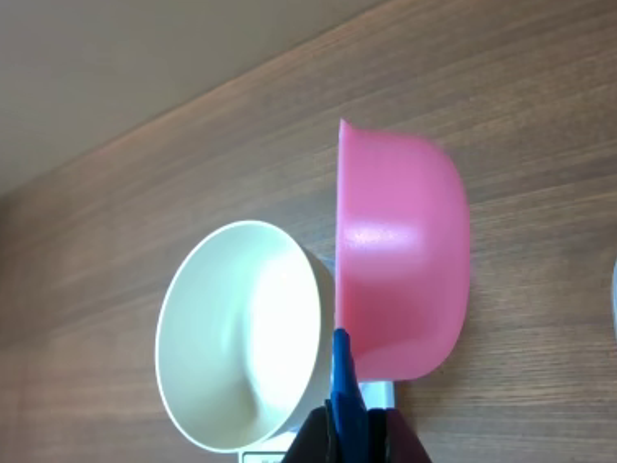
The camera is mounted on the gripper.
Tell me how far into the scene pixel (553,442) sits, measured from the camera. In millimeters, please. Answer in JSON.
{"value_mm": 329}
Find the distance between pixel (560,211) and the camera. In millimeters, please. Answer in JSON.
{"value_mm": 363}
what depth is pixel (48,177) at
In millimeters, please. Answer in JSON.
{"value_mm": 879}
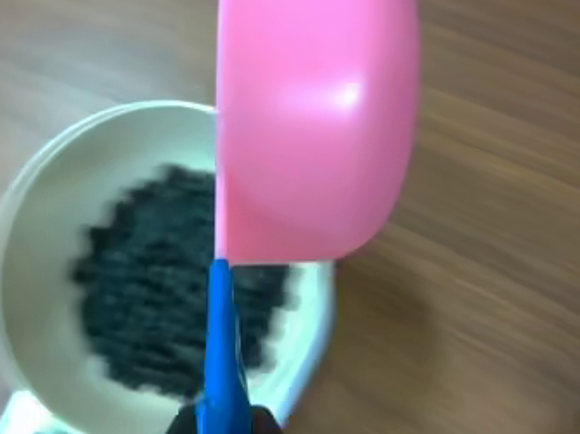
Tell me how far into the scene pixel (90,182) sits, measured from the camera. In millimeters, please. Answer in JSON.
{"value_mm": 312}
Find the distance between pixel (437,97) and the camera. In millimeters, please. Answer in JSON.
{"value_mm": 373}
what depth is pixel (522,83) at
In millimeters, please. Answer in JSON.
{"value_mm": 368}
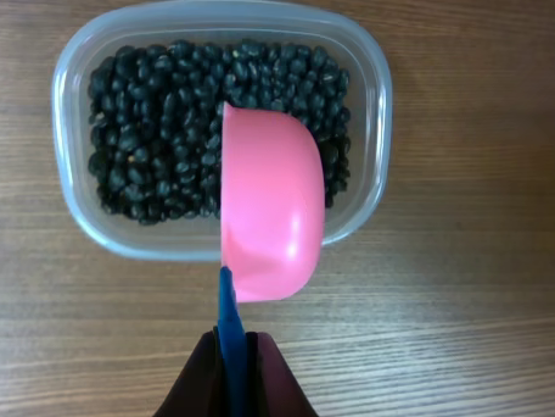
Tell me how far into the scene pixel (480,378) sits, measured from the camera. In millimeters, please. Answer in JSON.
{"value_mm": 362}
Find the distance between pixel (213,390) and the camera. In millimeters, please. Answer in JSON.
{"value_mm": 65}
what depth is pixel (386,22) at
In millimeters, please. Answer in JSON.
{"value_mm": 266}
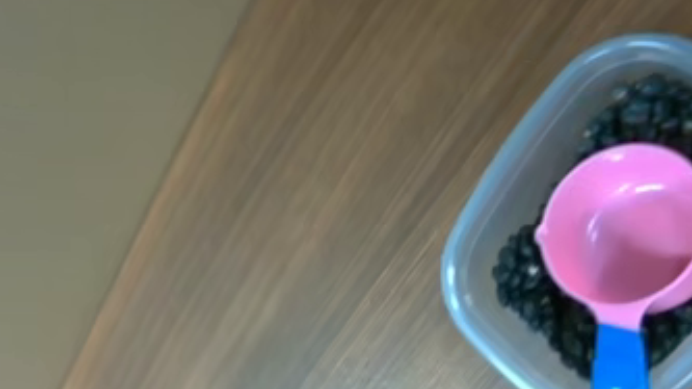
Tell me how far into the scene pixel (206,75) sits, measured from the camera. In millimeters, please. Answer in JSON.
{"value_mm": 569}
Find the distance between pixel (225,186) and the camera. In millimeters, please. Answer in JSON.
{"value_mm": 551}
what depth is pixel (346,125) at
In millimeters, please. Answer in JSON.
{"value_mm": 479}
